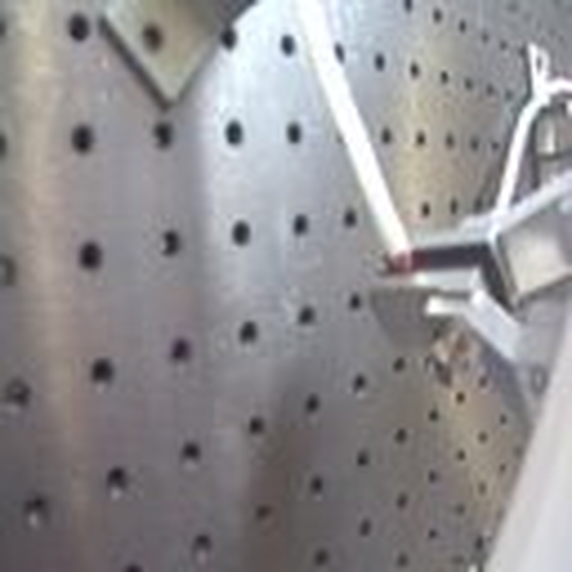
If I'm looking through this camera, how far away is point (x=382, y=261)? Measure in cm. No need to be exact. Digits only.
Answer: 20
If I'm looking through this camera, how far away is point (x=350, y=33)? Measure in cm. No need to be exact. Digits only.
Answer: 18
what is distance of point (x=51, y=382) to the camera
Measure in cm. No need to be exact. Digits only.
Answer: 12
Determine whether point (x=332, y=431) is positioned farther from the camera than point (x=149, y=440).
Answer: yes
